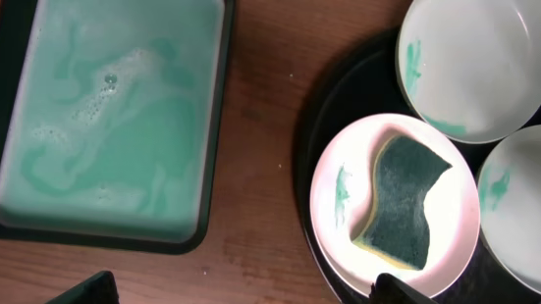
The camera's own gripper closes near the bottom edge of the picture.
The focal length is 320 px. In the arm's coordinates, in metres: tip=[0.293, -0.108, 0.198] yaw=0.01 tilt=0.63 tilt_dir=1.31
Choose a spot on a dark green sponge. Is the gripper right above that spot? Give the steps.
Dark green sponge: pixel (409, 167)
Going straight down, the gripper lands at: (200, 245)
Gap right in the image: about 0.191 m
Gap up in the image: about 0.074 m
Image right, in the arm's axes = (cos(yaw), sin(yaw)) = (cos(0.01), sin(0.01)) = (1.000, 0.010)
Image up, in the arm's axes = (-sin(yaw), cos(yaw)) = (-0.010, 1.000)
Move = gap right * image right + gap up * image up = 0.191 * (1.000, 0.010) + 0.074 * (-0.010, 1.000) = (0.190, 0.076) m
New position = tip + move = (0.293, -0.108) + (0.190, 0.076) = (0.483, -0.032) m
Length of the move = sqrt(0.190^2 + 0.076^2) = 0.205 m
Lined up (within 0.02 m)? 0.205 >= 0.02, so no
